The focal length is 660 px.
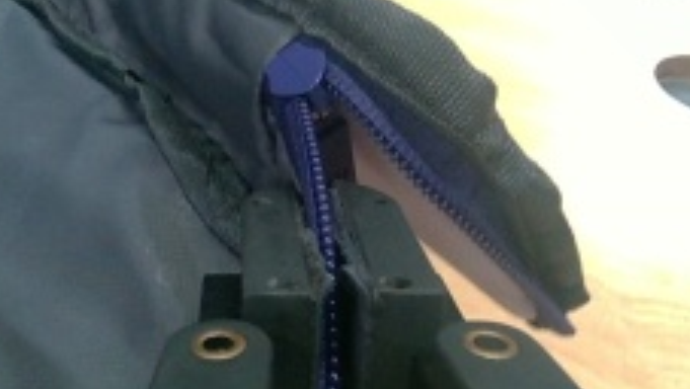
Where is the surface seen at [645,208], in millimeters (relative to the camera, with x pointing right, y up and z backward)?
(119, -5, -281)

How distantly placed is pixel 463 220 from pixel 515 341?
0.05m

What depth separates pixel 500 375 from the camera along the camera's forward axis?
0.223 feet

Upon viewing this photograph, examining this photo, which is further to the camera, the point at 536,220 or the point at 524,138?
the point at 524,138

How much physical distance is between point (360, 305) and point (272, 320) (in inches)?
0.42

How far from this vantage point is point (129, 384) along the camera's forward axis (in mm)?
109

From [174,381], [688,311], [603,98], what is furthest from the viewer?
[603,98]

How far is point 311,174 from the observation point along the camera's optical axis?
0.10 meters

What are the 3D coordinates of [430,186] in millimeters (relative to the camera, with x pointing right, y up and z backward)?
(15, 1, -126)

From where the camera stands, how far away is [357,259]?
8.6cm

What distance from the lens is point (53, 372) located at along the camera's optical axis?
10.7 cm

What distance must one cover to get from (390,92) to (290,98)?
18mm

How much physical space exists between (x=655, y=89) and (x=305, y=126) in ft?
0.89

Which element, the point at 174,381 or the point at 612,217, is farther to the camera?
the point at 612,217

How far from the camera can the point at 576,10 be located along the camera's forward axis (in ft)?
1.24

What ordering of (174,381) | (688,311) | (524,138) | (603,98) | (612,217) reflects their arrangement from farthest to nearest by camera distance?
(603,98) → (524,138) → (612,217) → (688,311) → (174,381)

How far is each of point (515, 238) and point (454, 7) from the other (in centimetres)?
28.2

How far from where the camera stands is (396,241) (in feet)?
0.29

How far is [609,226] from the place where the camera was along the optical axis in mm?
273

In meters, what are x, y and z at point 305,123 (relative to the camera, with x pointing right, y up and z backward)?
(-0.007, 0.012, -0.115)

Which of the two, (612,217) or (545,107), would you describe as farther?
(545,107)

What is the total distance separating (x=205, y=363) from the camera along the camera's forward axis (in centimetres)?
6.5

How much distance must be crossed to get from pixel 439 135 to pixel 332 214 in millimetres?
38
